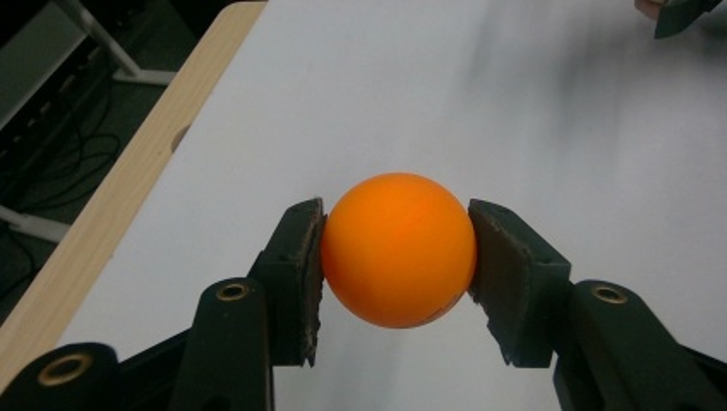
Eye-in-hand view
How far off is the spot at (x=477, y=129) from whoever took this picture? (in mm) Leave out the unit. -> 316
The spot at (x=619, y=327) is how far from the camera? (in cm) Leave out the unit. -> 5.8
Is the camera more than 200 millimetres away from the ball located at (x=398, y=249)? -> No.
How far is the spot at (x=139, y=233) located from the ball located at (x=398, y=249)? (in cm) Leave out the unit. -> 33.1
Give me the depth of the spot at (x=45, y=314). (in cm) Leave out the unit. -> 33.3
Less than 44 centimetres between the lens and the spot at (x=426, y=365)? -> Yes.
